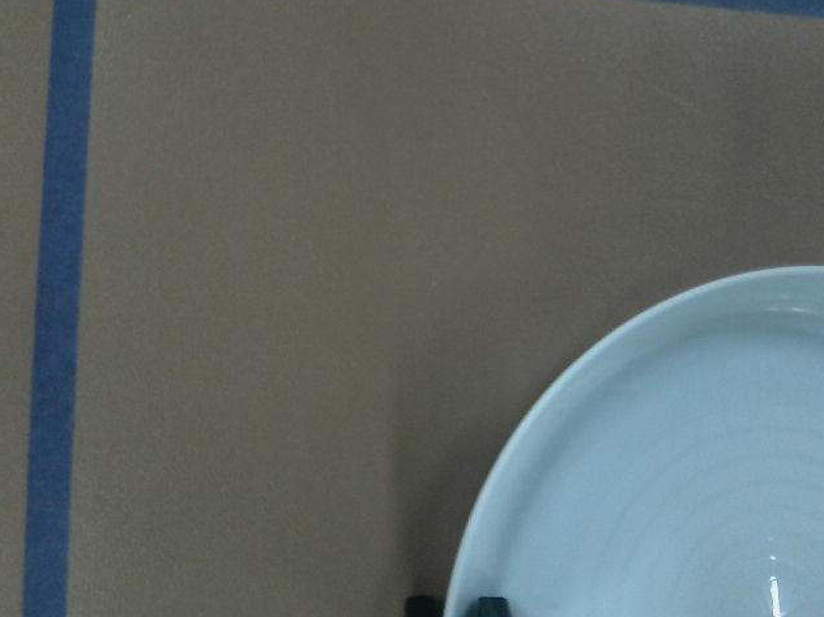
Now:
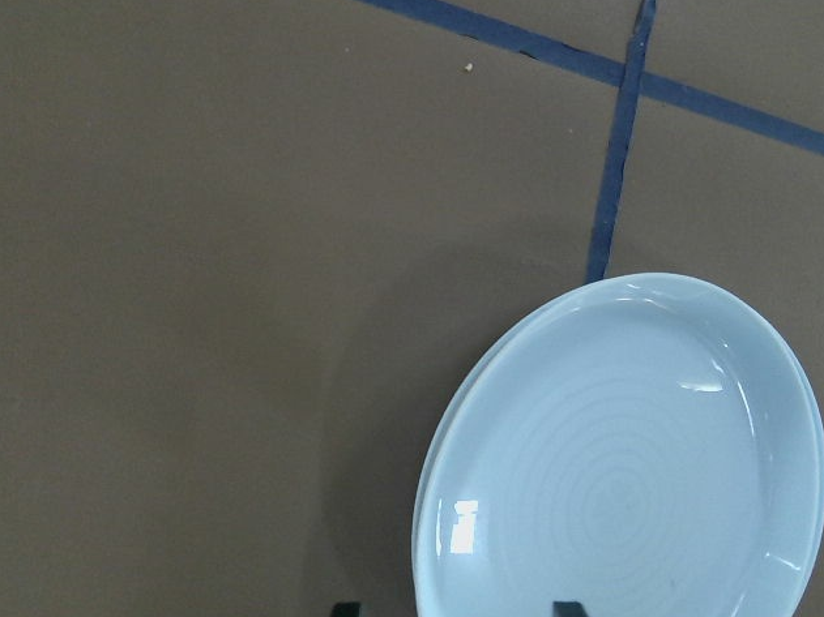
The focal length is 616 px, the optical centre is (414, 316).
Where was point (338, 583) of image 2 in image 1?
out of view
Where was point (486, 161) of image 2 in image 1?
out of view
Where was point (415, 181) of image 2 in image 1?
out of view
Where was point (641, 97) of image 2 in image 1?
out of view
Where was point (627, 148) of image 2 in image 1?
out of view
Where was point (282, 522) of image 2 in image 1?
out of view
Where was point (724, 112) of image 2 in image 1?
out of view
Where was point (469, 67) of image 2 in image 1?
out of view
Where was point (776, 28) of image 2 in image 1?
out of view
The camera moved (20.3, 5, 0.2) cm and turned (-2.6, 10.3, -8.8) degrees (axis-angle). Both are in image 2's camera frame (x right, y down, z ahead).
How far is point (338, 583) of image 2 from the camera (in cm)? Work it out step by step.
In image 1: out of view, so can't triangulate
Estimated depth ~ 22.4 cm
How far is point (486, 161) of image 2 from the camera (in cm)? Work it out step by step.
In image 1: out of view, so can't triangulate
Estimated depth ~ 23.2 cm
